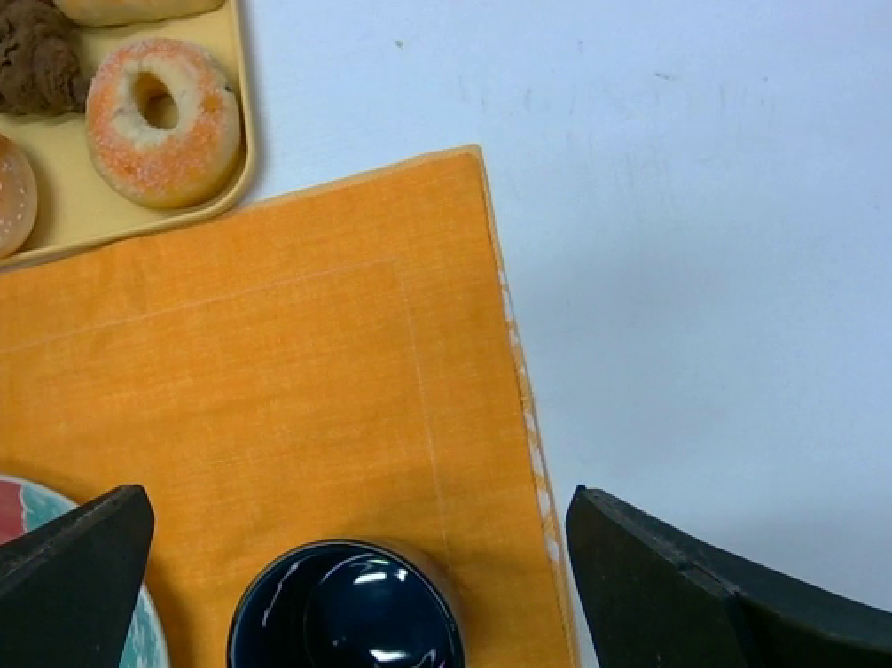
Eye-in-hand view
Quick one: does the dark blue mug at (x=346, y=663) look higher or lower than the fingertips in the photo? lower
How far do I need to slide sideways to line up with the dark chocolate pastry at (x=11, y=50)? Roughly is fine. left by 19 centimeters
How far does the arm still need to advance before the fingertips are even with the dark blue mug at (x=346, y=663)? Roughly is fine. about 4 centimeters
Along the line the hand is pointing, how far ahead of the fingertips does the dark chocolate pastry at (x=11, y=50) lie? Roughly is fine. about 31 centimeters
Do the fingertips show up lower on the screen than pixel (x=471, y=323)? yes
